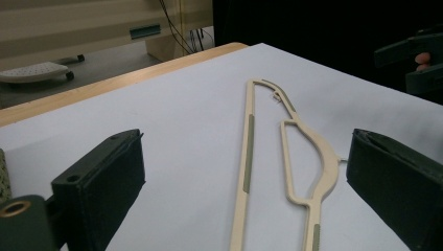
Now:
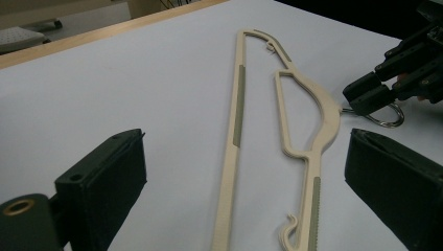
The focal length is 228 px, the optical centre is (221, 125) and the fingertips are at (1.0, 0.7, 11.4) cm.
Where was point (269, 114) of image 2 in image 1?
[274, 162]
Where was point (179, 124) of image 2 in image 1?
[194, 169]
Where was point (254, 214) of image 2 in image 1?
out of view
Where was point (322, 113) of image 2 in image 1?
[322, 162]
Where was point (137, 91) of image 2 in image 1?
[158, 136]
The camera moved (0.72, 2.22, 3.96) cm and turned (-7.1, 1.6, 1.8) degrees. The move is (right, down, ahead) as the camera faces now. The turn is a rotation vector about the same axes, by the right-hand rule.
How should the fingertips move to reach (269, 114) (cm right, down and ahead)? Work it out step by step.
Match in image 1: (274, 162)
Lens distortion: small
Corrected for the turn = (274, 162) rotated by (7.1, -1.6, -1.8) degrees = (267, 132)
Parallax in y = 132 - 114 = 18 px
Pixels from centre = 132 - 125 = 7 px
Depth = (focal length * move down - pixels from centre * move ahead) / parallax = (228 * 2.22 - 7 * 3.96) / 18 = (506.16 - 27.72) / 18 = 478.44 / 18 = 26.6 cm
Right of the camera = (x - centre x) * depth / focal length = (269 - 221) * 26.6 / 228 = 5.6 cm
Down from the camera = (y - centre y) * depth / focal length = (114 - 125) * 26.6 / 228 = -1.3 cm
Offset = (right, down, depth) - fingertips = (5.6, -1.3, 26.6) - (1.0, 0.7, 11.4) = (4.6, -2.0, 15.2) cm
Would the fingertips close on that exact spot? no
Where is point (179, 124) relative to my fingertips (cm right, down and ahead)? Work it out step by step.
Match in image 1: (194, 169)
Lens distortion: small
Corrected for the turn = (194, 169) rotated by (7.1, -1.6, -1.8) degrees = (189, 141)
Parallax in y = 141 - 124 = 17 px
Pixels from centre = 141 - 125 = 16 px
Depth = (focal length * move down - pixels from centre * move ahead) / parallax = (228 * 2.22 - 16 * 3.96) / 17 = (506.16 - 63.36) / 17 = 442.8 / 17 = 26.0 cm
Right of the camera = (x - centre x) * depth / focal length = (179 - 221) * 26.0 / 228 = -4.8 cm
Down from the camera = (y - centre y) * depth / focal length = (124 - 125) * 26.0 / 228 = -0.1 cm
Offset = (right, down, depth) - fingertips = (-4.8, -0.1, 26.0) - (1.0, 0.7, 11.4) = (-5.8, -0.8, 14.6) cm
Would the fingertips close on that exact spot? no
